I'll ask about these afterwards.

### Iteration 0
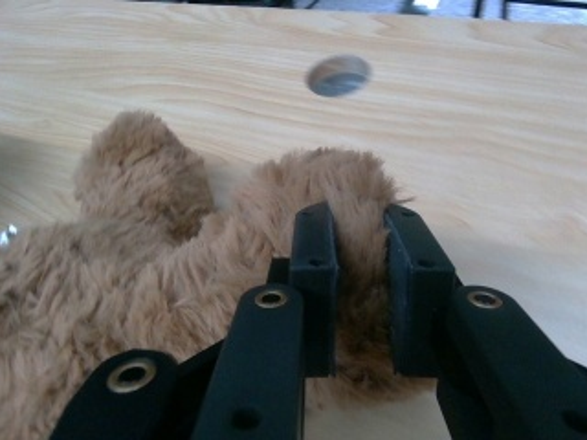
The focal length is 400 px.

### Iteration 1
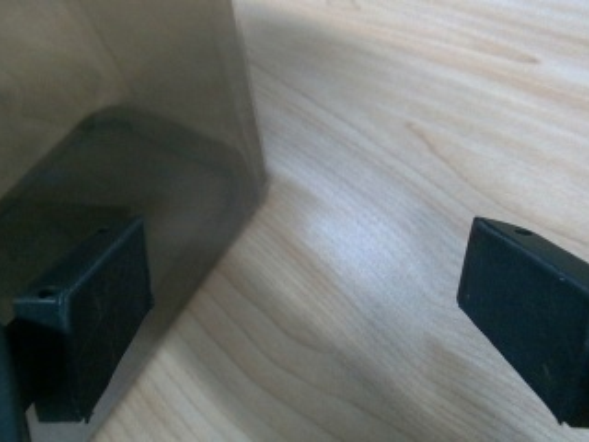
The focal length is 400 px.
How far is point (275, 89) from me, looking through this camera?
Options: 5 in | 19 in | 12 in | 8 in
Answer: 8 in
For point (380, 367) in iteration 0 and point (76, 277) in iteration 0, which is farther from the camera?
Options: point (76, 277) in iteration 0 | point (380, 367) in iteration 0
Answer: point (76, 277) in iteration 0
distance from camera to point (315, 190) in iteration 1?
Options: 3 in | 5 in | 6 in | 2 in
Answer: 6 in
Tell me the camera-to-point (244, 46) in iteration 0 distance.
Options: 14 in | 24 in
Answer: 14 in
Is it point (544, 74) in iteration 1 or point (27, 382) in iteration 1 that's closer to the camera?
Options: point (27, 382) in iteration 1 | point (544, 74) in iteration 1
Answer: point (27, 382) in iteration 1
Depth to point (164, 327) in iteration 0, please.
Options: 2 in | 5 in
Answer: 5 in
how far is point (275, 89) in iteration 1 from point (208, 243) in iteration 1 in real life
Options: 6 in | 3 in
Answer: 3 in
